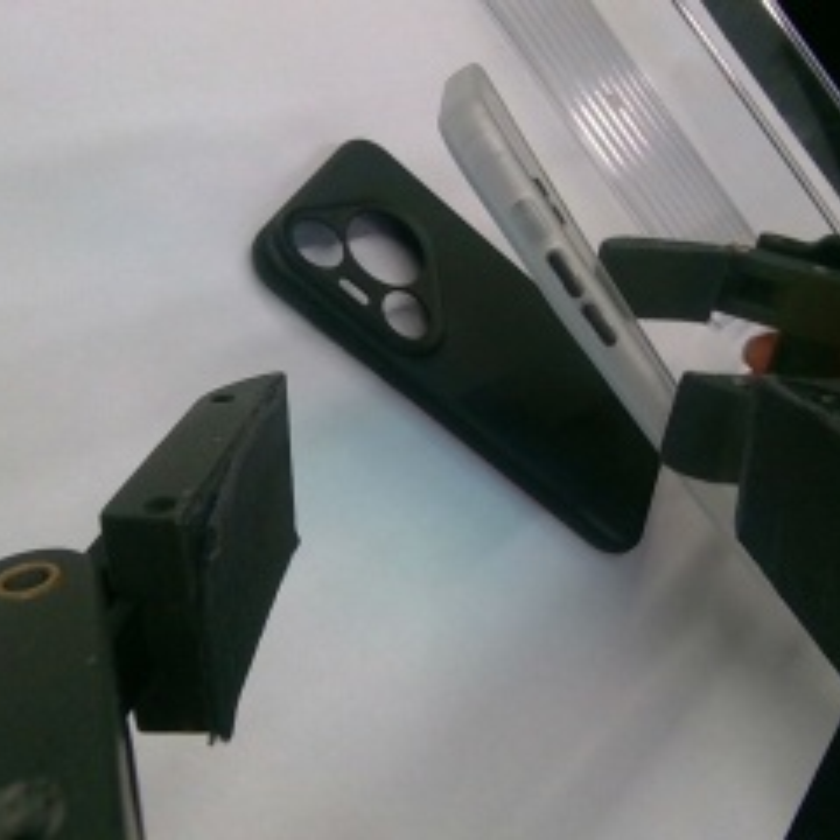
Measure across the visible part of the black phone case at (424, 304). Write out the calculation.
Real size: about 16.1 cm
Edge pixels: (299, 194), (648, 502)
Apparent size = sqrt((648 - 299)^2 + (502 - 194)^2) = 465 px
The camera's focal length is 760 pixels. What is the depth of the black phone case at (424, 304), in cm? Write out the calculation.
Depth = focal length * real size / apparent size = 760 * 16.1 / 465 = 26.3 cm
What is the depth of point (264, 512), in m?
0.086
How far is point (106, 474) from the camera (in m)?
0.188
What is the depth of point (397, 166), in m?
0.273
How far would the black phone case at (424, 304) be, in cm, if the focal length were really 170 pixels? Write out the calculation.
Depth = focal length * real size / apparent size = 170 * 16.1 / 465 = 5.9 cm
